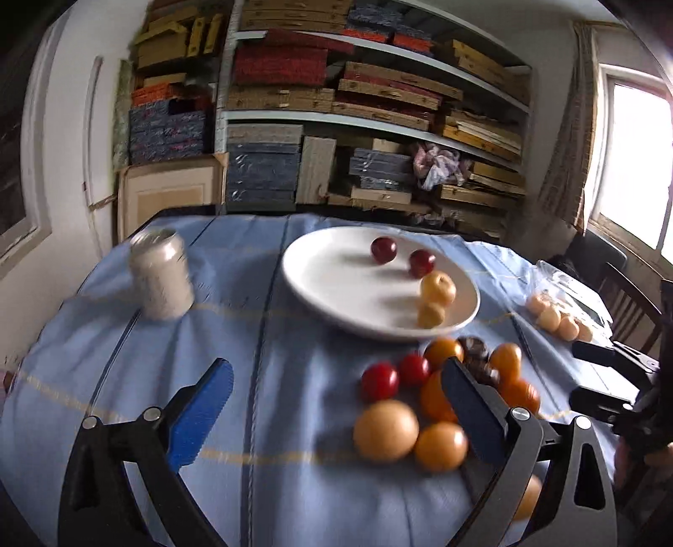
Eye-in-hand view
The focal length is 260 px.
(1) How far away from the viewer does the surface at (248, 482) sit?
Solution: Approximately 128 millimeters
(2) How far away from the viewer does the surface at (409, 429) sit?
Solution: Approximately 155 millimeters
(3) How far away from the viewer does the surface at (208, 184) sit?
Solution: Approximately 1089 millimeters
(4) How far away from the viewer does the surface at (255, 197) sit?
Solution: Approximately 1282 millimeters
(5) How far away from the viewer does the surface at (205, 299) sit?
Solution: Approximately 276 millimeters
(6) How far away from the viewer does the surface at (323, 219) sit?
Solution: Approximately 549 millimeters
